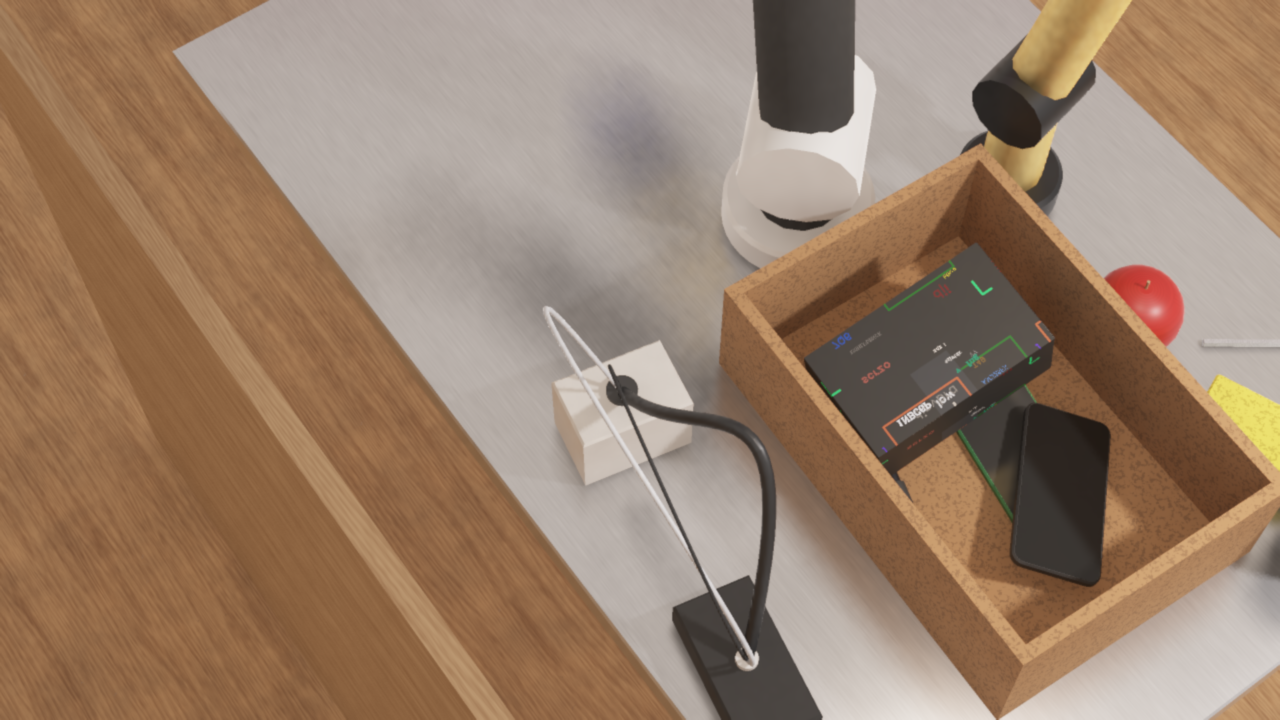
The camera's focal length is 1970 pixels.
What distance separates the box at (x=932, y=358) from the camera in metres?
That's 1.56 m.
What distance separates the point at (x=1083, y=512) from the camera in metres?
That's 1.58 m.
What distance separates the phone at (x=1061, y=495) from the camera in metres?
That's 1.59 m.
